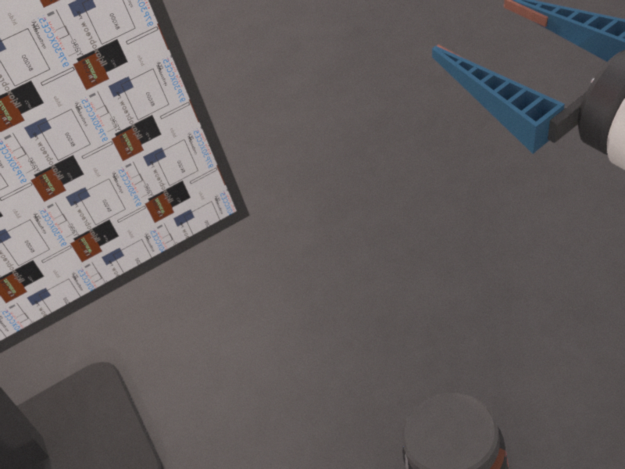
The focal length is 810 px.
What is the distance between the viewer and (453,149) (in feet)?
2.905

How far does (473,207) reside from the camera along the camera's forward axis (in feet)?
2.663

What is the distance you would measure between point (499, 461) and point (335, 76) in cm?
64.7

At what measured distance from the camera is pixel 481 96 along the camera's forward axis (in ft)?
1.761

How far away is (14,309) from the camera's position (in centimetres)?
59.9

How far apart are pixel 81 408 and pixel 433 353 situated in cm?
31.9

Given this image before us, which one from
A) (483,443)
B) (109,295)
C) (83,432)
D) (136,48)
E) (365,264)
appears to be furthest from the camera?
(109,295)

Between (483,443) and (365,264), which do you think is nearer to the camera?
(483,443)

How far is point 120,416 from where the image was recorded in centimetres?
71.7

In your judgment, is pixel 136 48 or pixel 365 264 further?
pixel 365 264

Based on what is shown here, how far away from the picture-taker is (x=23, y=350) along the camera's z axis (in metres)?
0.824

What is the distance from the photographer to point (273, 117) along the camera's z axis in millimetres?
1020

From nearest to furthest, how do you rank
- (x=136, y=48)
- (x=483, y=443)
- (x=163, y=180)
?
(x=483, y=443), (x=136, y=48), (x=163, y=180)

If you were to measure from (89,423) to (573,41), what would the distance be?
50.9cm

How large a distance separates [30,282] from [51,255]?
0.026 metres

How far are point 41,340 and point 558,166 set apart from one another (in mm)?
554

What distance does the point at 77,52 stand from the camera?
523 millimetres

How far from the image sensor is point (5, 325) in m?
0.603

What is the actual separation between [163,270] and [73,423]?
19.7cm

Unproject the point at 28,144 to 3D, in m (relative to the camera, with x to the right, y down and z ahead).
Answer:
(-0.188, -0.059, 0.539)

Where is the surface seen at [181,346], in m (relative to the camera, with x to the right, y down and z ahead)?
(-0.125, 0.107, 0.773)

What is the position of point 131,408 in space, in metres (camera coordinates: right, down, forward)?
(-0.160, 0.154, 0.720)
